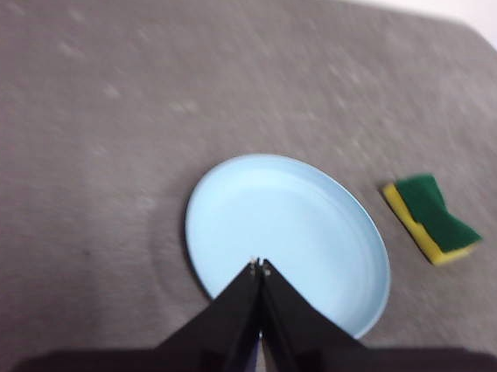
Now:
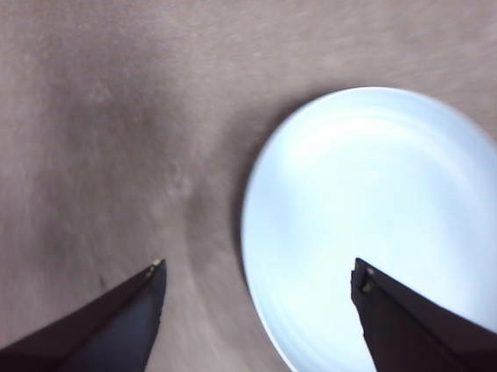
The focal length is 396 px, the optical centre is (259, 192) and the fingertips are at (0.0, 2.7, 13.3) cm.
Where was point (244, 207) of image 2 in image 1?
[188, 217]
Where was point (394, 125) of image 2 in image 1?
[289, 180]
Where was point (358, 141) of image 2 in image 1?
[265, 187]
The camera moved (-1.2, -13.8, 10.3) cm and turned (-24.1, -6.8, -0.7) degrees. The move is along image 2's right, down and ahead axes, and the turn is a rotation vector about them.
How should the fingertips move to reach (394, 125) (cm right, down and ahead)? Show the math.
Match in image 1: (289, 180)
Lens distortion: small
With the camera's turn undone = (289, 180) rotated by (24.1, 6.8, 0.7) degrees = (345, -1)
Parallax in y = -1 − 125 = -126 px
Pixels from centre = -1 − 192 = -193 px
Depth = (focal length × move down − pixels from centre × move ahead) / parallax = (396 × (-13.8) − (-193) × 10.3) / (-126) = (-5464.8 − (-1987.9)) / (-126) = -3476.9 / (-126) = 27.6 cm
Right of the camera = (x − centre x) × depth / focal length = (394 − 259) × 27.6 / 396 = 9.4 cm
Down from the camera = (y − centre y) × depth / focal length = (125 − 192) × 27.6 / 396 = -4.7 cm
Offset = (right, down, depth) − fingertips = (9.4, -4.7, 27.6) − (0.0, 2.7, 13.3) = (9.4, -7.4, 14.3) cm
Would the fingertips close on that exact spot? no
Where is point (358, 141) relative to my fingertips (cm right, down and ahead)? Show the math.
Match in image 1: (265, 187)
Lens distortion: small
With the camera's turn undone = (265, 187) rotated by (24.1, 6.8, 0.7) degrees = (317, 8)
Parallax in y = 8 − 141 = -133 px
Pixels from centre = 8 − 192 = -184 px
Depth = (focal length × move down − pixels from centre × move ahead) / parallax = (396 × (-13.8) − (-184) × 10.3) / (-133) = (-5464.8 − (-1895.2)) / (-133) = -3569.6 / (-133) = 26.8 cm
Right of the camera = (x − centre x) × depth / focal length = (358 − 259) × 26.8 / 396 = 6.7 cm
Down from the camera = (y − centre y) × depth / focal length = (141 − 192) × 26.8 / 396 = -3.5 cm
Offset = (right, down, depth) − fingertips = (6.7, -3.5, 26.8) − (0.0, 2.7, 13.3) = (6.7, -6.2, 13.5) cm
Would the fingertips close on that exact spot? no
